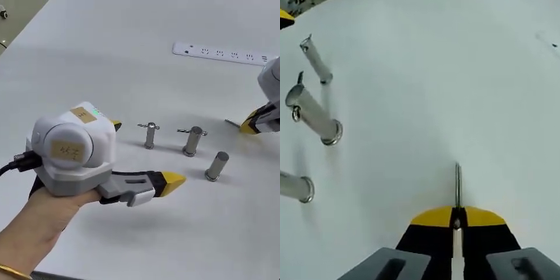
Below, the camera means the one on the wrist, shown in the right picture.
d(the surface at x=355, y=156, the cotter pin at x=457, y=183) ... 89 mm
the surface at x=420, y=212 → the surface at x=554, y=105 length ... 179 mm
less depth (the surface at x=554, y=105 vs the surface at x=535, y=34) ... The surface at x=554, y=105
